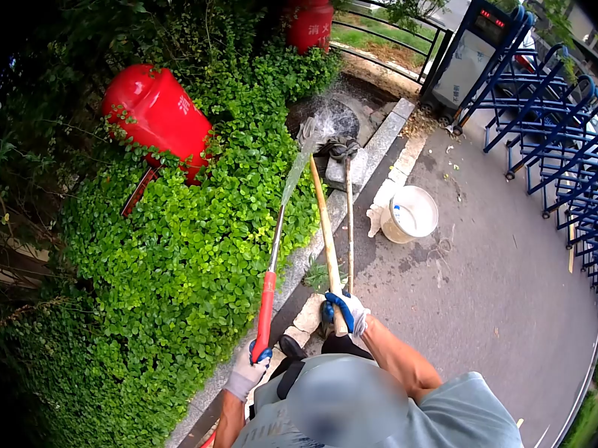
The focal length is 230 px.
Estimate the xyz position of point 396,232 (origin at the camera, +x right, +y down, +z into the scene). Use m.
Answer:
(0.559, 0.048, 1.235)

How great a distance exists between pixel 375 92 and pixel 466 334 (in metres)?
2.045

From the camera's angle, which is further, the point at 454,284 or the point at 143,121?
the point at 454,284

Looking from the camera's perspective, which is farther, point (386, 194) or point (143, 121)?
point (386, 194)

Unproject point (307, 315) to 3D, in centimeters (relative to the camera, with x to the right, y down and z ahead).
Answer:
(4.3, 52.8, 125.4)

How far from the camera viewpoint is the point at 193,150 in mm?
1154

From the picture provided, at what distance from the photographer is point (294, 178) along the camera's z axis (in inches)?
32.72

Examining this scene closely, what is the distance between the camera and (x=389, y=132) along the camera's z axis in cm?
156.4

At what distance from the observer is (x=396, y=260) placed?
1343 mm

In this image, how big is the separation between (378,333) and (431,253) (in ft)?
3.685

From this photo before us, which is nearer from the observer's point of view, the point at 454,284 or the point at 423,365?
the point at 423,365

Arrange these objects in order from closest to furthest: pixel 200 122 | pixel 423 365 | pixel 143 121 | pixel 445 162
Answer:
pixel 423 365 < pixel 143 121 < pixel 200 122 < pixel 445 162

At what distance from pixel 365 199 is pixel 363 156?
0.954 feet

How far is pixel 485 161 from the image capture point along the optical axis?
1.519 meters

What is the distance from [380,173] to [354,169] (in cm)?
32.3

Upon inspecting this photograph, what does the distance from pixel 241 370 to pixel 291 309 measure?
0.889m

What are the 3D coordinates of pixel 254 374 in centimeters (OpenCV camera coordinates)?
(-9.9, 31.9, 40.8)

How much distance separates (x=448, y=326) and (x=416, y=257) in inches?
20.78

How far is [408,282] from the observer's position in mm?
1288

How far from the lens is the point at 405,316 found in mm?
1218

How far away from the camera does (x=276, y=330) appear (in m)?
1.205

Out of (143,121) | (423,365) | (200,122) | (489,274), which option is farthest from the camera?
(489,274)

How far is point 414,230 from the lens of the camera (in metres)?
1.374
